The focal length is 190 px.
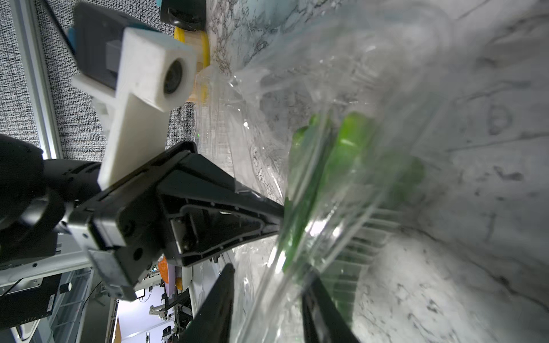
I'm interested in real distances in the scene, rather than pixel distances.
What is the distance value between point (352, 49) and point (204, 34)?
1.498 feet

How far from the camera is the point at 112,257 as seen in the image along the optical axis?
3.79 inches

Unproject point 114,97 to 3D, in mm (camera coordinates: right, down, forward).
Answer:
(-82, -34, 103)

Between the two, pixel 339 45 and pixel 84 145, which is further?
pixel 84 145

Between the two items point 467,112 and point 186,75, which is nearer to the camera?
point 467,112

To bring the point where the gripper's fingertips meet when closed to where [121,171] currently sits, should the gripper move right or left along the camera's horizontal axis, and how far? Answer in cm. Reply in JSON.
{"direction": "left", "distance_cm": 8.9}

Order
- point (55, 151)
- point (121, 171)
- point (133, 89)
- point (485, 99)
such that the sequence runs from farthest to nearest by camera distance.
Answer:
point (55, 151) → point (121, 171) → point (133, 89) → point (485, 99)

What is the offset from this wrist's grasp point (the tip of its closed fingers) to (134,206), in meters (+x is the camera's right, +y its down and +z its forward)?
(-0.074, -0.030, 0.011)

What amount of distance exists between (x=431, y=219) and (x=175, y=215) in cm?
14.1

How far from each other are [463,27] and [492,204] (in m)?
0.068

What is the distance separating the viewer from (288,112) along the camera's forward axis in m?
0.190

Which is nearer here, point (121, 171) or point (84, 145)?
point (121, 171)

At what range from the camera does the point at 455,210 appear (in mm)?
85

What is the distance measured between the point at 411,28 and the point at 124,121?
154mm

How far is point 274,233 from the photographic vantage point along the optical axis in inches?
5.38

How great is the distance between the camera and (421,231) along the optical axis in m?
0.096

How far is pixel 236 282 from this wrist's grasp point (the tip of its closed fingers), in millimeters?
291

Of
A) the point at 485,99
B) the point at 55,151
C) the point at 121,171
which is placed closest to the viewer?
the point at 485,99

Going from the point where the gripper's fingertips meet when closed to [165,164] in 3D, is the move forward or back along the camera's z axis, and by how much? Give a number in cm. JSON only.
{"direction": "forward", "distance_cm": 4.1}

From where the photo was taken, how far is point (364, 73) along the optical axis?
116 millimetres

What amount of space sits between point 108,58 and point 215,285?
0.388ft

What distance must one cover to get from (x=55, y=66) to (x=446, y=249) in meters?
0.826

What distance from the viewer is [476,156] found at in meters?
0.078

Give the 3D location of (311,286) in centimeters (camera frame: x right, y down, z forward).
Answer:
(1.9, 4.7, 8.0)

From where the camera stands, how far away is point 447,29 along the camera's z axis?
0.084 meters

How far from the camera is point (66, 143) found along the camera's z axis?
55.9 centimetres

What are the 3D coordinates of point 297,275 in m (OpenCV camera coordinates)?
(0.015, 0.051, 0.096)
